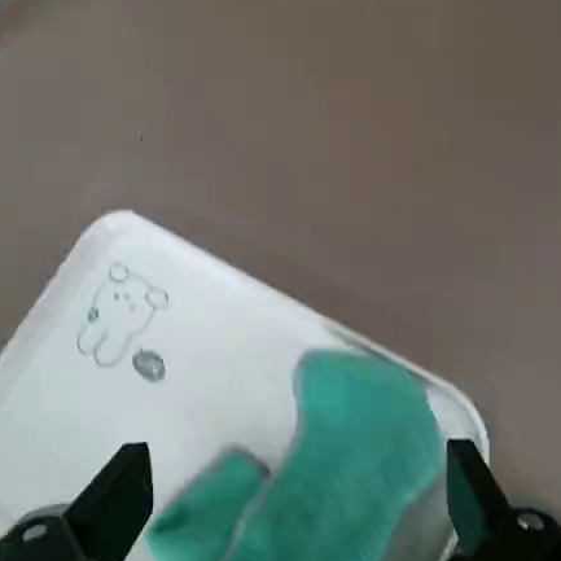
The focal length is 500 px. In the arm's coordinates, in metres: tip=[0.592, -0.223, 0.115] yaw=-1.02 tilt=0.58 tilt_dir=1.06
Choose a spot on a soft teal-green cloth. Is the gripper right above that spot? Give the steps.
Soft teal-green cloth: pixel (368, 447)
Going straight down, the gripper lands at: (368, 451)
Offset right in the image ≈ 0.000 m
Offset up in the image ≈ 0.001 m
Image right, in the arm's axes = (cos(yaw), sin(yaw)) = (cos(-1.02), sin(-1.02)) = (0.523, -0.852)
Image up, in the arm's axes = (-sin(yaw), cos(yaw)) = (0.852, 0.523)
Move = offset right * image right + offset up * image up = 0.000 * (0.523, -0.852) + 0.001 * (0.852, 0.523) = (0.001, 0.001) m
Goal = tip + move = (0.592, -0.223) + (0.001, 0.001) = (0.593, -0.222) m
Length of the move = sqrt(0.001^2 + 0.001^2) = 0.001 m
Lined up (within 0.02 m)? 0.001 < 0.02, so yes
